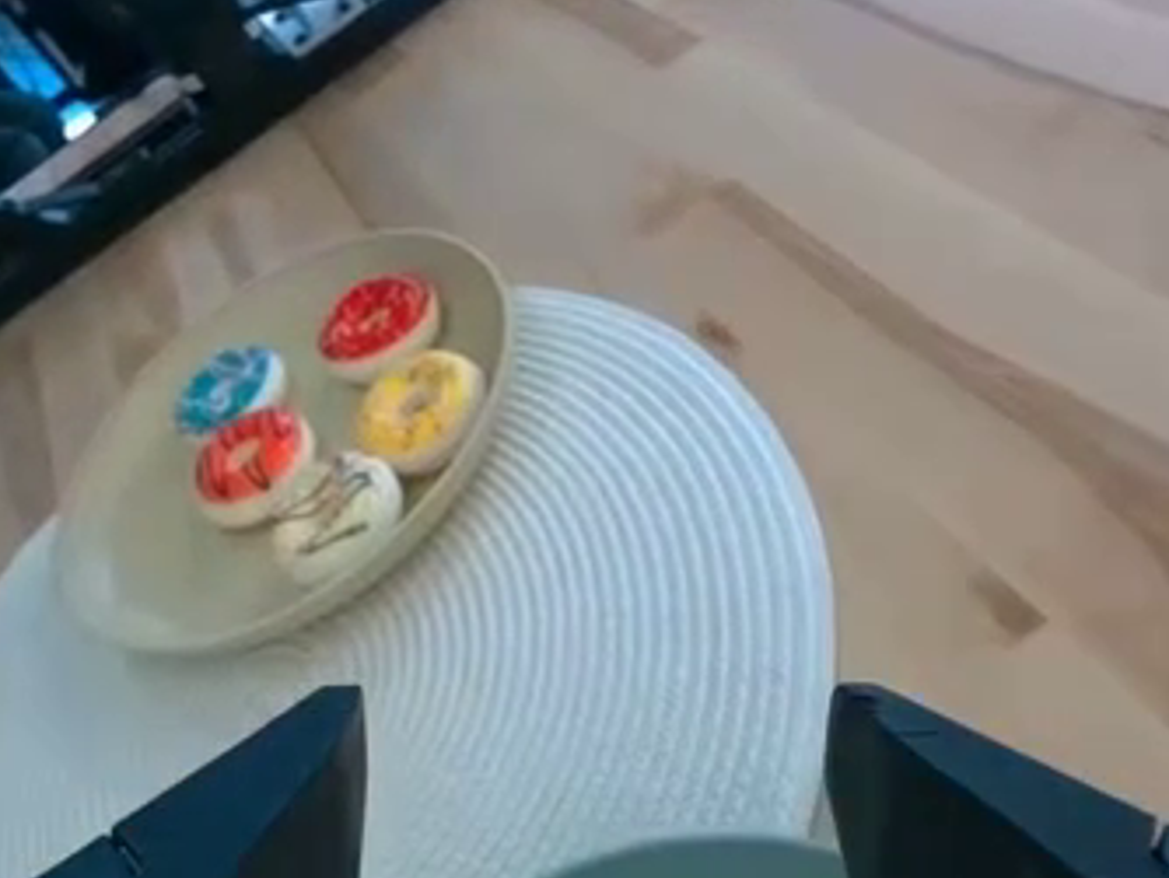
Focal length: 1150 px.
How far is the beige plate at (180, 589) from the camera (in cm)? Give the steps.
Actual size ≈ 19.5 cm
Edges: (85, 622), (495, 271)
Apparent size = √((495 - 85)² + (622 - 271)²) = 540 px
Distance = focal length × actual size / apparent size = 1150 × 19.5 / 540 = 41.5 cm
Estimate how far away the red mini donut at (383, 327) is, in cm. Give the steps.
Actual size ≈ 4.8 cm
Edges: (324, 352), (437, 295)
Apparent size = √((437 - 324)² + (352 - 295)²) = 127 px
Distance = focal length × actual size / apparent size = 1150 × 4.8 / 127 = 43.5 cm
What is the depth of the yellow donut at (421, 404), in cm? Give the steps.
Actual size ≈ 4.3 cm
Edges: (386, 460), (449, 355)
Apparent size = √((449 - 386)² + (460 - 355)²) = 122 px
Distance = focal length × actual size / apparent size = 1150 × 4.3 / 122 = 40.5 cm
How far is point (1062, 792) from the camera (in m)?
0.083
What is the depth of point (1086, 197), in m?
0.343
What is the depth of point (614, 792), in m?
0.295
